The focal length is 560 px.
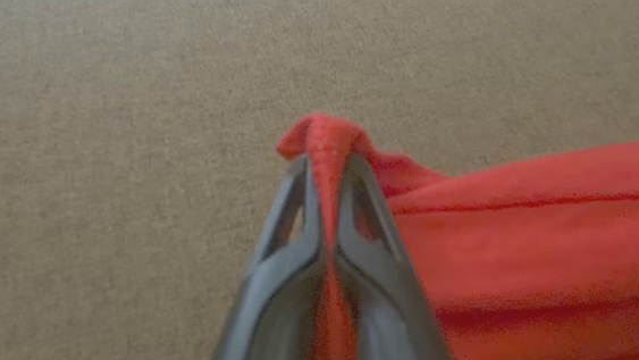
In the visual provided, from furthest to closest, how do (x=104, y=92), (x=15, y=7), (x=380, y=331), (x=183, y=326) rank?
1. (x=15, y=7)
2. (x=104, y=92)
3. (x=183, y=326)
4. (x=380, y=331)

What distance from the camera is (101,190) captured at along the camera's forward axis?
173 mm

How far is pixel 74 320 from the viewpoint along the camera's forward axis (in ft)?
0.50

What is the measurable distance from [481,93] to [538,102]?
0.02m

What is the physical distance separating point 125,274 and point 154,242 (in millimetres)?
12

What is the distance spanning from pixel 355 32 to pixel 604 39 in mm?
109

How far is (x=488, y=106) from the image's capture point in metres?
0.20

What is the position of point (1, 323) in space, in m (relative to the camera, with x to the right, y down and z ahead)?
(-0.082, 0.036, 0.149)

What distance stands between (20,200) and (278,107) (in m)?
0.09

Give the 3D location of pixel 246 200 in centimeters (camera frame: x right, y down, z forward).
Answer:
(-2.3, 0.6, 17.5)

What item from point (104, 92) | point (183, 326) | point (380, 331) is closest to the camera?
point (380, 331)

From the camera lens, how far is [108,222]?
0.548 feet

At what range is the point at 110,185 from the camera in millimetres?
174

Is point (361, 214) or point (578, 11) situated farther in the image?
point (578, 11)

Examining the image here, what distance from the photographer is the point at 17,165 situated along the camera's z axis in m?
0.18

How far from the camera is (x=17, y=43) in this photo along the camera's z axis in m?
0.21

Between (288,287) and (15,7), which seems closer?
(288,287)

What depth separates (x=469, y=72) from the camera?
0.21m

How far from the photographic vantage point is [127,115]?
191 millimetres

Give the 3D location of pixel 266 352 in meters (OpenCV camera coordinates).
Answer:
(-0.006, 0.020, 0.069)

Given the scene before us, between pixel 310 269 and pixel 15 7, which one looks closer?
pixel 310 269

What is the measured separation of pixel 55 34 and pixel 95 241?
0.10 m
